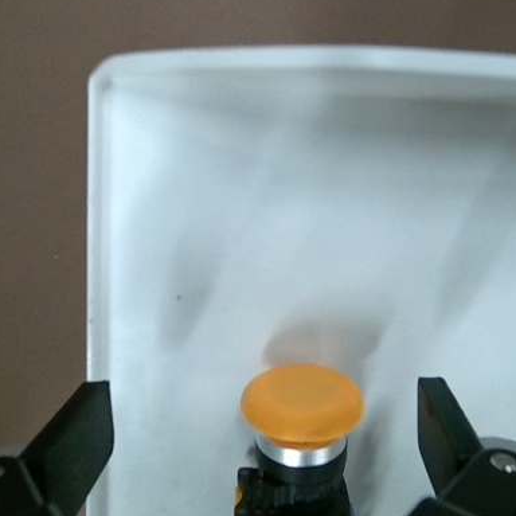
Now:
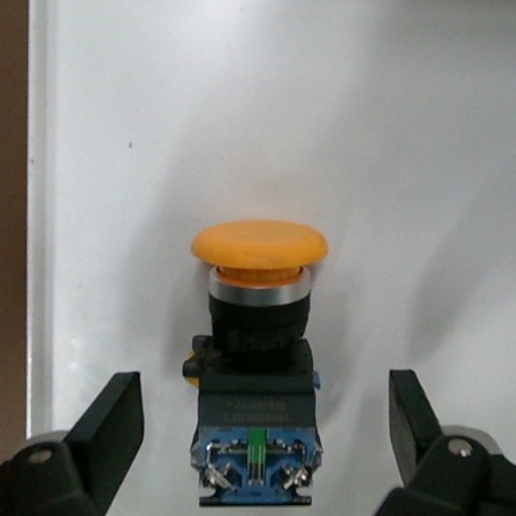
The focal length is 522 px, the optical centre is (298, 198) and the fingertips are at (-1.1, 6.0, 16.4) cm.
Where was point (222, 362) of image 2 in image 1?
[270, 512]
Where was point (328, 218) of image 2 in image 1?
[360, 361]
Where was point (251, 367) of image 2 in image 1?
out of view
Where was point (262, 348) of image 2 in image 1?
[306, 500]
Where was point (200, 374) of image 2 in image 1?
out of view
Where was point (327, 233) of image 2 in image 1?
[359, 379]
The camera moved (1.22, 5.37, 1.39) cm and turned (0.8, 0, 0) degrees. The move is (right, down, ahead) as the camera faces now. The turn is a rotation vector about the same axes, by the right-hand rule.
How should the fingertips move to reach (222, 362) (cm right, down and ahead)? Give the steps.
Same point in image 1: (270, 512)
Lens distortion: small
Without the rotation = (270, 512) rotated by (-0.8, 0, 0) degrees = (270, 522)
Disparity in y = 522 − 362 = 160 px
Pixels from centre = 522 − 198 = 324 px
Depth = (focal length × move down − pixels from centre × move ahead) / disparity = (522 × 5.37 − 324 × 1.39) / 160 = (2803.14 − 450.36) / 160 = 2352.78 / 160 = 14.7 cm
Right of the camera = (x − centre x) × depth / focal length = (222 − 298) × 14.7 / 522 = -2.1 cm
Down from the camera = (y − centre y) × depth / focal length = (362 − 198) × 14.7 / 522 = 4.6 cm
Offset = (right, down, depth) − fingertips = (-2.1, 4.6, 14.7) − (-1.1, 6.0, 16.4) = (-1.0, -1.4, -1.7) cm
Between the fingers? maybe
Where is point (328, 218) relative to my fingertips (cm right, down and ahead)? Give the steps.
Same point in image 1: (360, 361)
Lens distortion: small
Without the rotation = (360, 361) rotated by (-0.8, 0, 0) degrees = (360, 369)
Disparity in y = 369 − 218 = 151 px
Pixels from centre = 369 − 198 = 171 px
Depth = (focal length × move down − pixels from centre × move ahead) / disparity = (522 × 5.37 − 171 × 1.39) / 151 = (2803.14 − 237.69) / 151 = 2565.45 / 151 = 17.0 cm
Right of the camera = (x − centre x) × depth / focal length = (328 − 298) × 17.0 / 522 = 1.0 cm
Down from the camera = (y − centre y) × depth / focal length = (218 − 198) × 17.0 / 522 = 0.7 cm
Offset = (right, down, depth) − fingertips = (1.0, 0.7, 17.0) − (-1.1, 6.0, 16.4) = (2.1, -5.3, 0.6) cm
Between the fingers? no
